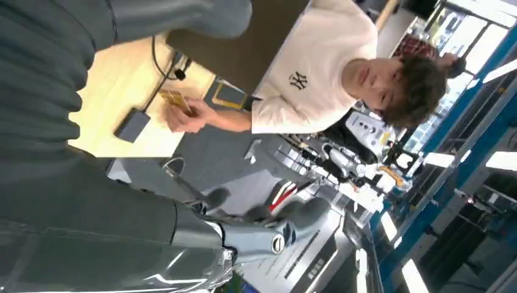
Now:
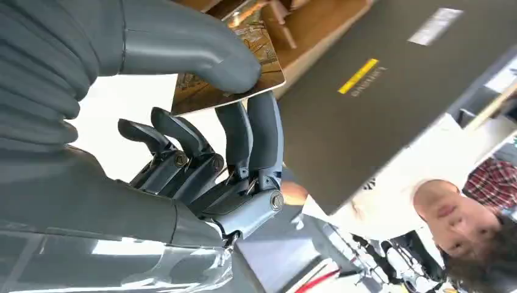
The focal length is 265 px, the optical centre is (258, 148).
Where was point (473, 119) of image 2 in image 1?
[378, 18]
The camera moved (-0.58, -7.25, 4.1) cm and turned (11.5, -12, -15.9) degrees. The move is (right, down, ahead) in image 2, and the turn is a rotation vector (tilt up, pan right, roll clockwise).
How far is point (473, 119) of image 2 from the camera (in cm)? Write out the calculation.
Match in image 1: (378, 18)
Lens distortion: small
Without the rotation = (378, 18) rotated by (-11.5, 12, 15.9) degrees = (469, 113)
Shift in y = 113 - 119 = -6 px, too small to triangulate
Estimated depth ≈ 223.7 cm
